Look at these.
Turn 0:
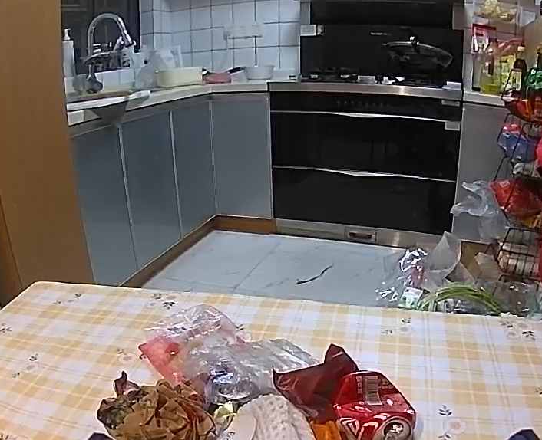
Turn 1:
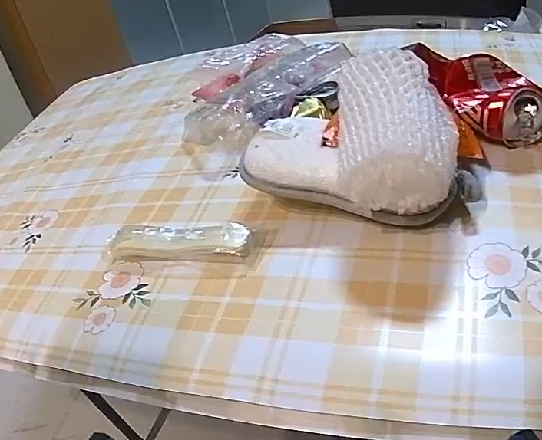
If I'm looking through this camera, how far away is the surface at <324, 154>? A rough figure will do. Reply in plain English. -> It's about 1 ft away.
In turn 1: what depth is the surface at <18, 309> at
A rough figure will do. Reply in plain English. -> About 1 ft.
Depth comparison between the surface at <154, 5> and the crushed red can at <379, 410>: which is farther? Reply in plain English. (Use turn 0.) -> It would be the surface at <154, 5>.
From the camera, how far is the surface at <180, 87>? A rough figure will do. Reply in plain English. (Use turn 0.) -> About 7 ft.
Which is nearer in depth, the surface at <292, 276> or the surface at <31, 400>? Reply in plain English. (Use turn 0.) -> Pretty sure it's the surface at <31, 400>.
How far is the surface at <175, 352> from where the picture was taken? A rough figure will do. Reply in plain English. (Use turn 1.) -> About 1 ft from the camera.
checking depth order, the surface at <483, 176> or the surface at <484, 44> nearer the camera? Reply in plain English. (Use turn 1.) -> The surface at <483, 176>, I think.
